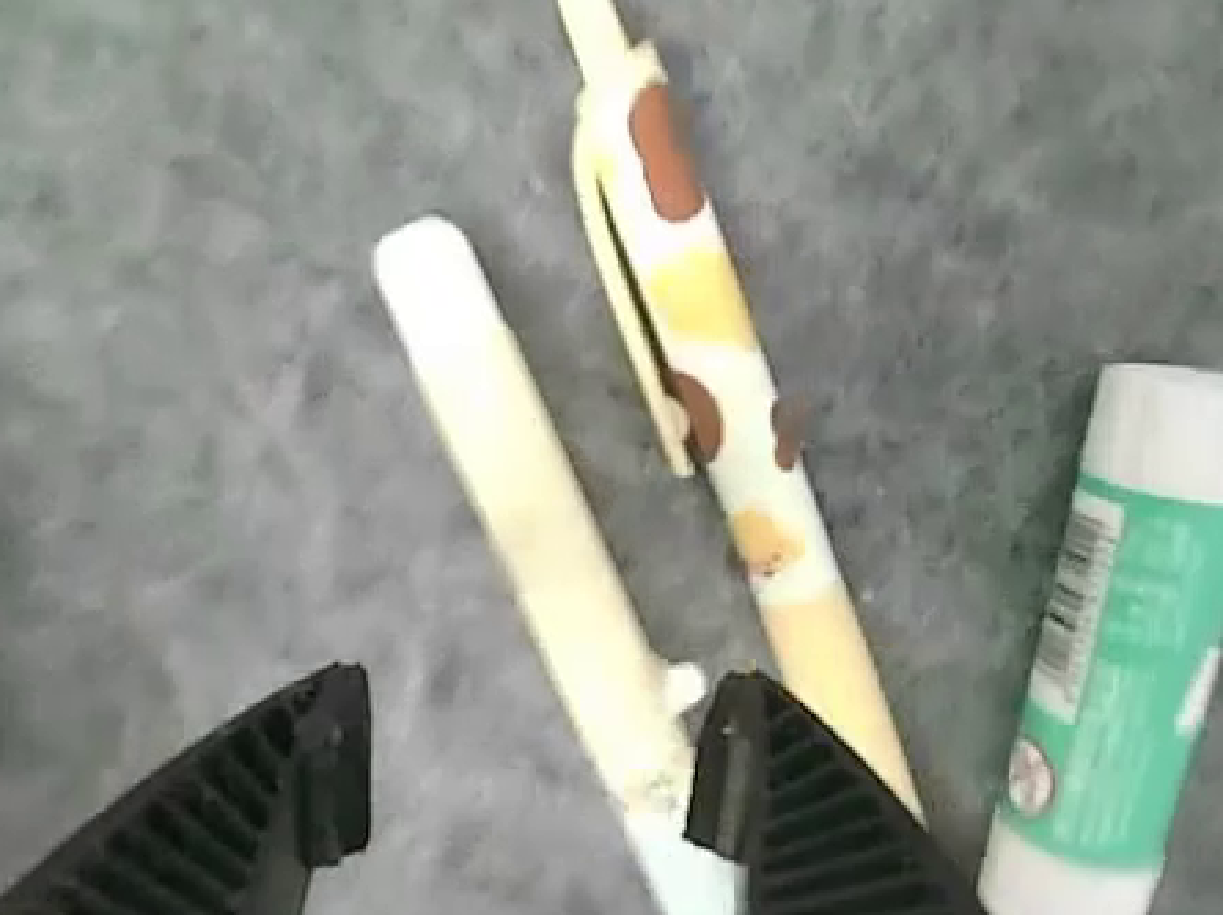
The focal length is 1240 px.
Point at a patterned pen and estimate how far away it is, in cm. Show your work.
Position in the image: (718, 416)
Edges: (654, 426), (772, 381)
Size in the image = √((772 - 654)² + (426 - 381)²) = 126 px
Real size ≈ 1.5 cm
Depth = focal length × real size / size in the image = 1240 × 1.5 / 126 = 14.8 cm
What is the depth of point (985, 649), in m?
0.166
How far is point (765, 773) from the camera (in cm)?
11.3
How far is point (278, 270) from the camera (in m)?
0.149
